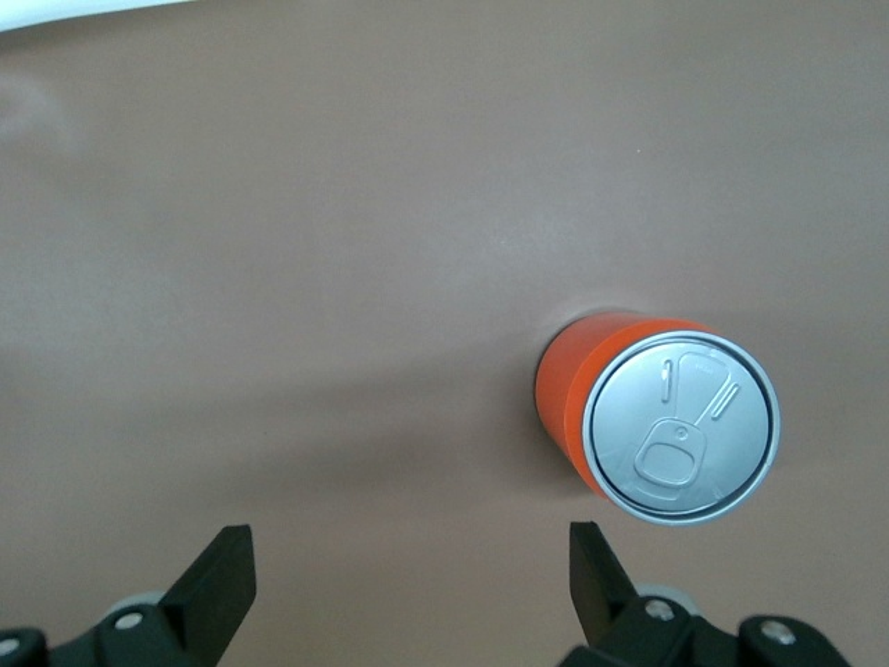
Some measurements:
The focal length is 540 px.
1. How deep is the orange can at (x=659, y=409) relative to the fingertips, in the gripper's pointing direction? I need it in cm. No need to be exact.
about 28cm
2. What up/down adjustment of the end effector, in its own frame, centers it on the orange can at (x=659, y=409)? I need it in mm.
34mm down
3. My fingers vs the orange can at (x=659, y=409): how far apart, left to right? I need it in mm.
189mm right
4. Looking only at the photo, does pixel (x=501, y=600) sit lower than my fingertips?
yes
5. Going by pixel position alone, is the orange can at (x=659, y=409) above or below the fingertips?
above
